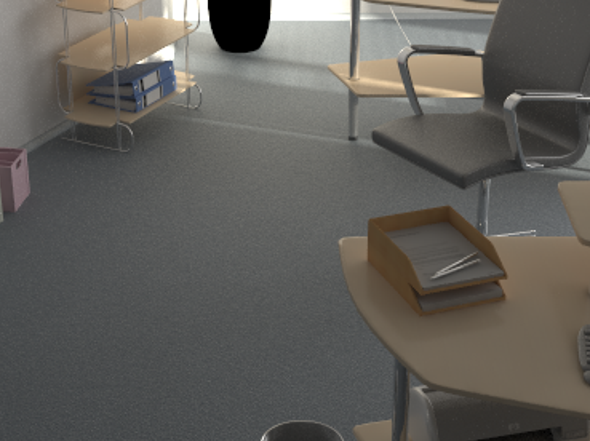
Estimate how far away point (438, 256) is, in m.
3.44
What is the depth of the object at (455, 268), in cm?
335.7
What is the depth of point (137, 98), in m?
6.24
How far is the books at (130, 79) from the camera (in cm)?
625.7
